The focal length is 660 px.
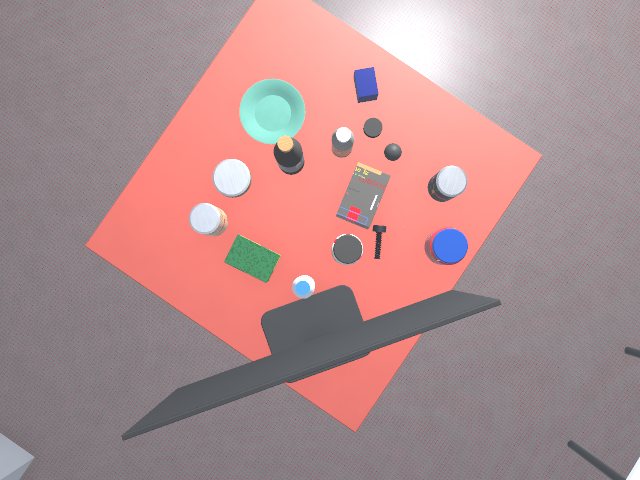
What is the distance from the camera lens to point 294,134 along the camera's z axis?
148.5 cm

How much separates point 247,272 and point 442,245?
0.43m

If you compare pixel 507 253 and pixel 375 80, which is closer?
pixel 375 80

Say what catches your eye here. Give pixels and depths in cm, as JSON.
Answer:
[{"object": "bottle", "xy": [303, 286], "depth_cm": 136.8}]

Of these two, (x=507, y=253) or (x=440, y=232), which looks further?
(x=507, y=253)

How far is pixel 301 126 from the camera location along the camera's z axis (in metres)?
1.49

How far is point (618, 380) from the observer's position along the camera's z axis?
228.1 cm

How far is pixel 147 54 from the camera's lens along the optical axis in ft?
7.66

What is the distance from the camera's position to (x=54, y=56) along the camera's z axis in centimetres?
233.7

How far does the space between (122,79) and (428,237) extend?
4.581ft

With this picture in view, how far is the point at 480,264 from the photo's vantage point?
2.30 meters

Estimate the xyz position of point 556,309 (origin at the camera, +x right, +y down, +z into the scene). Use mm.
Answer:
(823, 242, 2291)

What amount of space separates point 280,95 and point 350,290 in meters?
0.47

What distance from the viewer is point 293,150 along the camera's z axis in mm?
1315

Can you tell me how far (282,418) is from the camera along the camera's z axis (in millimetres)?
2285

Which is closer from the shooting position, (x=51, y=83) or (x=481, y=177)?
(x=481, y=177)

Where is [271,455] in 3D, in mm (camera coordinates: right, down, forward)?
(-168, 747, 2281)

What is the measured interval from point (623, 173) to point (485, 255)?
1.850 feet
